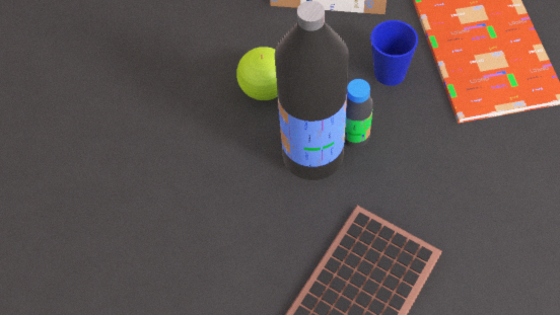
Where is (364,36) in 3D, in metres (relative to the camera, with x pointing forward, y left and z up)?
(1.185, -0.135, 0.193)

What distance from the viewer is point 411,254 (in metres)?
0.98

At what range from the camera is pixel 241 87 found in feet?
3.62

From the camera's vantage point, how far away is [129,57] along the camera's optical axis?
118.5 centimetres

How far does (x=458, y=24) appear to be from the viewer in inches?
46.24

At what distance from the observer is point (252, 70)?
1.08 meters

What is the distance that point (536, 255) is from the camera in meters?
0.99

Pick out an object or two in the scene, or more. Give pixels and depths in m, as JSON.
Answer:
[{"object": "cup", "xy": [394, 44], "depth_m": 1.125}, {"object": "bottle", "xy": [311, 94], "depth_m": 0.876}, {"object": "book", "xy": [487, 51], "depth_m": 1.146}]

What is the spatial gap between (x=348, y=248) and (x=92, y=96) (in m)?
0.46

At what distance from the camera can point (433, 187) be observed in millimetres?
1046

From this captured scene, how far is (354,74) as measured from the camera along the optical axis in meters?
1.15

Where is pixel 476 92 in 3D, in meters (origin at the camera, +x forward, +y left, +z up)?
(1.108, -0.295, 0.097)
